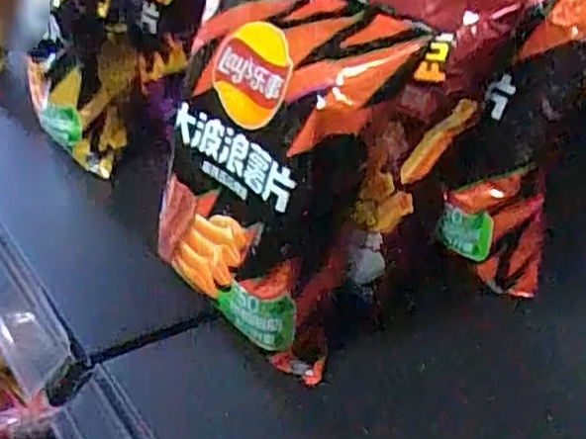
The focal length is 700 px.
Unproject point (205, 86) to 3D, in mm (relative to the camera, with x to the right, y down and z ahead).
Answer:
(-51, -77, 413)

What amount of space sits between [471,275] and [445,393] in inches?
3.19

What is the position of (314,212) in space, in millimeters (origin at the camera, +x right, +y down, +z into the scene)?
(11, -4, 376)

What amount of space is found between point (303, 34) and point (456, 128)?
115 millimetres

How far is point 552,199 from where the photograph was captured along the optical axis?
46.6 centimetres

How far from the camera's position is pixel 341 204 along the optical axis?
38.8 cm

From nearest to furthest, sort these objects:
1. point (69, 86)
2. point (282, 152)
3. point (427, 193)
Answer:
point (282, 152), point (427, 193), point (69, 86)

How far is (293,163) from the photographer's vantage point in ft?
1.180

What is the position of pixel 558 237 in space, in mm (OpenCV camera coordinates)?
(176, 12, 472)

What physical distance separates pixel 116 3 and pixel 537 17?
0.337 meters

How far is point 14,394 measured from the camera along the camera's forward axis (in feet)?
2.391

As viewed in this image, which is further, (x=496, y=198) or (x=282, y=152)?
(x=496, y=198)

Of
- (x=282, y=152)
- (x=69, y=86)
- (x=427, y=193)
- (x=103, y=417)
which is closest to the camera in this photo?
(x=282, y=152)

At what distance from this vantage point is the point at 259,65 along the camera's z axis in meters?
0.375

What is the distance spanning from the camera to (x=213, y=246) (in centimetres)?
42.1

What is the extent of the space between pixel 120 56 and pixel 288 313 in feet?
1.119

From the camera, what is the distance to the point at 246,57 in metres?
0.381

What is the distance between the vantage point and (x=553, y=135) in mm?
446

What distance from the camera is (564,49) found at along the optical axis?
424 millimetres

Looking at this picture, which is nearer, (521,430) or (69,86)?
(521,430)

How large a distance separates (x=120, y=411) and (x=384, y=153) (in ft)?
0.696

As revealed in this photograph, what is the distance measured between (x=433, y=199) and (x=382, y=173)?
0.190ft

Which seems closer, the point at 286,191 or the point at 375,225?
the point at 286,191
